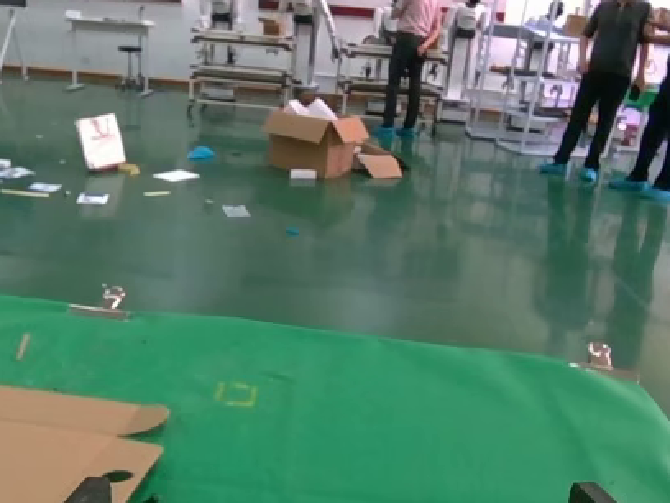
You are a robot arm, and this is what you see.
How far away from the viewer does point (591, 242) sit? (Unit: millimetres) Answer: 3398 mm
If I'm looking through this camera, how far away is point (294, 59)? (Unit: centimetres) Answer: 580.8 cm
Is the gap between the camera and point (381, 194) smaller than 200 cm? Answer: no
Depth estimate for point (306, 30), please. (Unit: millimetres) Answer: 5779 mm
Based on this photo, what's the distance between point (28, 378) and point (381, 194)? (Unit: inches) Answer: 138.9 in
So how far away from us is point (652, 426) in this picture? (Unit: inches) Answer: 25.9 in
